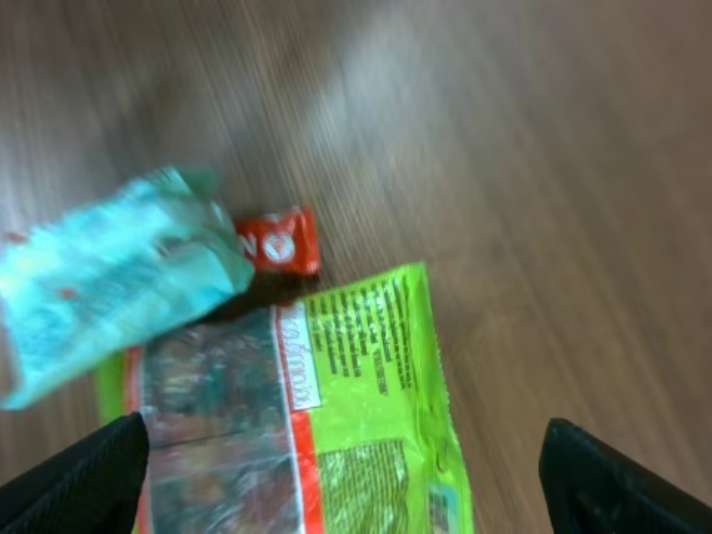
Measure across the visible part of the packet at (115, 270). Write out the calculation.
Physical size ≈ 10.1 cm
Opposite edges: (8, 327), (225, 214)
Size in the image = √((225 − 8)² + (327 − 214)²) = 245 px
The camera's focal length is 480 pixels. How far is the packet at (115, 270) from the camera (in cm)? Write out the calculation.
Distance = focal length × physical size ÷ size in the image = 480 × 10.1 ÷ 245 = 19.8 cm
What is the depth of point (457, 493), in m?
0.202
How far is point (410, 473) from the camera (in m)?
0.204
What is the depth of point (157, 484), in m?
0.214
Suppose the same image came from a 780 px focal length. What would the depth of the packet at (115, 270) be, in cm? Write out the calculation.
Distance = focal length × physical size ÷ size in the image = 780 × 10.1 ÷ 245 = 32.2 cm
